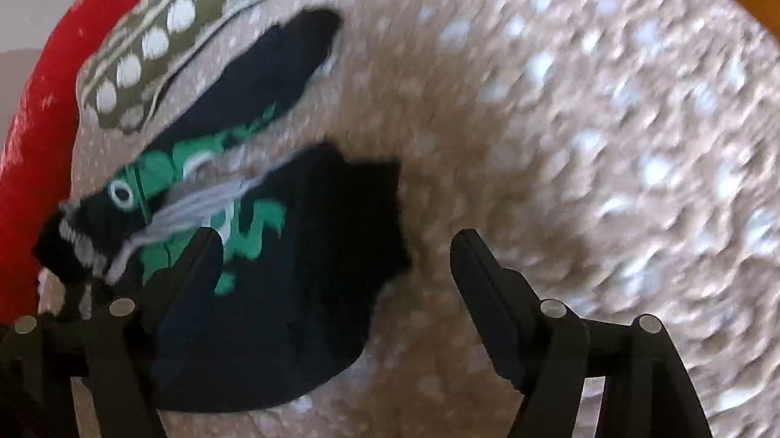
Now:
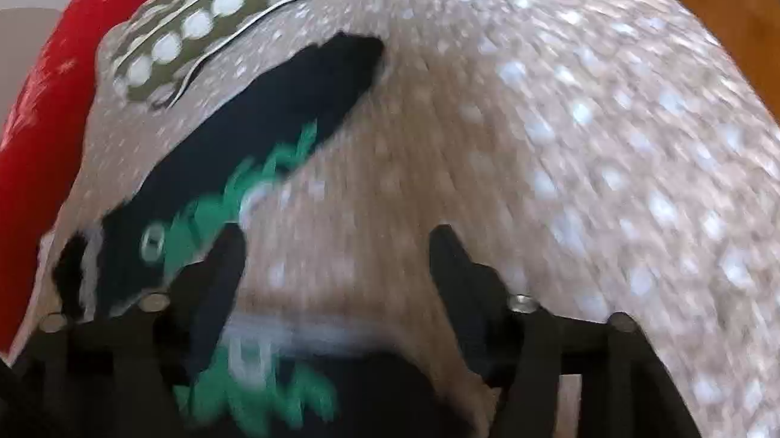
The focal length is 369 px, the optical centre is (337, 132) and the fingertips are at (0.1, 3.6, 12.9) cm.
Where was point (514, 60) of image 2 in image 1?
[456, 22]
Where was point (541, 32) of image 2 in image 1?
out of view
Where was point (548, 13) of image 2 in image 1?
out of view
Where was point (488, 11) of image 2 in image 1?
out of view
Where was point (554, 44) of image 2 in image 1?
out of view
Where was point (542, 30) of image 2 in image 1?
out of view
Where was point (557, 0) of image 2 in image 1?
out of view
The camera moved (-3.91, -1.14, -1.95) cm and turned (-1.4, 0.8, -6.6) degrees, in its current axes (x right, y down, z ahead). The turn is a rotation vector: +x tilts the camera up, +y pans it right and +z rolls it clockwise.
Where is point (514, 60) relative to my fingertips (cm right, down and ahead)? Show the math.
In image 1: (456, 22)
Lens distortion: too large to triangulate
Estimated depth ≈ 20.0 cm
Right of the camera ≈ 10.6 cm
Down from the camera ≈ -4.3 cm
Offset = (right, down, depth) - fingertips = (10.6, -4.3, 20.0) - (0.1, 3.6, 12.9) = (10.5, -7.9, 7.1) cm
Between the fingers? no
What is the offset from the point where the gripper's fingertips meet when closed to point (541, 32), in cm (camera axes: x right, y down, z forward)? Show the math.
In image 1: out of view, so can't triangulate
Estimated depth ≈ 19.8 cm
Right of the camera ≈ 12.7 cm
Down from the camera ≈ -6.3 cm
Offset = (right, down, depth) - fingertips = (12.7, -6.3, 19.8) - (0.1, 3.6, 12.9) = (12.6, -9.9, 6.9) cm
Between the fingers? no
